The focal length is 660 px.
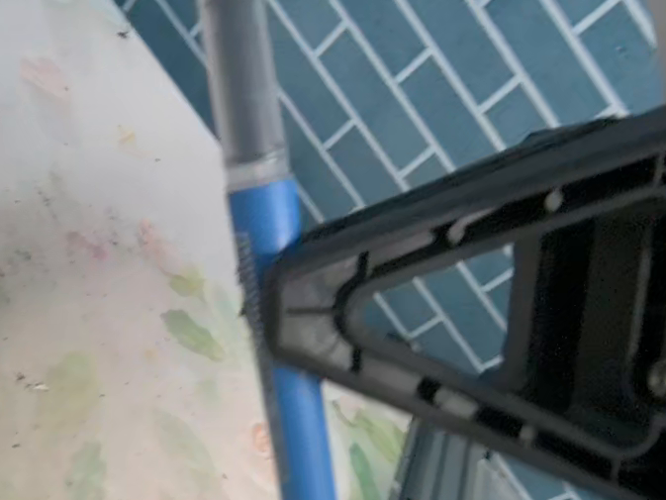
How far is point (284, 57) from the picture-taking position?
63.4cm

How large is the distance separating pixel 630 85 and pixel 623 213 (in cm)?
50.5

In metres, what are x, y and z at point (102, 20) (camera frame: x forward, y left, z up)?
(0.544, 0.189, 0.168)

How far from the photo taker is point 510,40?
1.927 feet

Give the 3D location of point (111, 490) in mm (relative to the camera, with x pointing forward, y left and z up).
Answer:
(294, 106, -108)

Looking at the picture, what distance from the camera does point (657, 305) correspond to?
11.6 centimetres

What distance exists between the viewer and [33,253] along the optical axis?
34.0cm

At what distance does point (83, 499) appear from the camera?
279mm

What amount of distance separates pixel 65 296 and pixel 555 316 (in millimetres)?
282

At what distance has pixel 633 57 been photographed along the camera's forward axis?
57.1 cm

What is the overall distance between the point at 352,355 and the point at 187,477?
26.2 centimetres

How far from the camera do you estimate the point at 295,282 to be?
4.16 inches

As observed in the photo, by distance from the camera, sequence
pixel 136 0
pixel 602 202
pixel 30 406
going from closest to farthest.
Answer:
pixel 602 202, pixel 30 406, pixel 136 0

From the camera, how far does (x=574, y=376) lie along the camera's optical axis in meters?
0.126

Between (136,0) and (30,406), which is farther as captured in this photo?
(136,0)

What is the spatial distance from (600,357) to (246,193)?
6.7 cm

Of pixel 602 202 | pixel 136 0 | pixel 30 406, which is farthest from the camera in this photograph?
pixel 136 0

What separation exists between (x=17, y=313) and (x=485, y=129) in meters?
0.429

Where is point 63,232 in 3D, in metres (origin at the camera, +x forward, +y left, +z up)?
(0.369, 0.156, 0.008)

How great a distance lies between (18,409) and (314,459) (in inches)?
8.67

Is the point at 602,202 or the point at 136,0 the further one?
the point at 136,0

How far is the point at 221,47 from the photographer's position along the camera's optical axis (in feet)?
0.355
